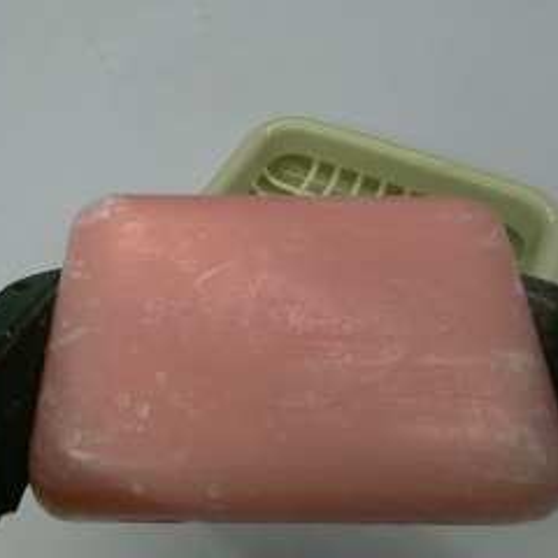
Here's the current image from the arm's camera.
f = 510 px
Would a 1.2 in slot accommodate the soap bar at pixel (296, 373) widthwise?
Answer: No
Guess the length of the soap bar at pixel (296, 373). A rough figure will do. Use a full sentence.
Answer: The actual length of the soap bar at pixel (296, 373) is close to 0.07 m.
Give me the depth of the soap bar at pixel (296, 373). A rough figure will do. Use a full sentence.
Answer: In camera coordinates, the soap bar at pixel (296, 373) has a depth of 0.07 m.
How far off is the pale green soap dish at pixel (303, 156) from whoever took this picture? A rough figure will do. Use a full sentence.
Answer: The pale green soap dish at pixel (303, 156) has a depth from the camera of 0.21 m.
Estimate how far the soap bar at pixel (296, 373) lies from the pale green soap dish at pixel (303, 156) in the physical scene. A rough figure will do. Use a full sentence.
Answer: Taking depth into account, the pale green soap dish at pixel (303, 156) and the soap bar at pixel (296, 373) are 0.16 m apart.
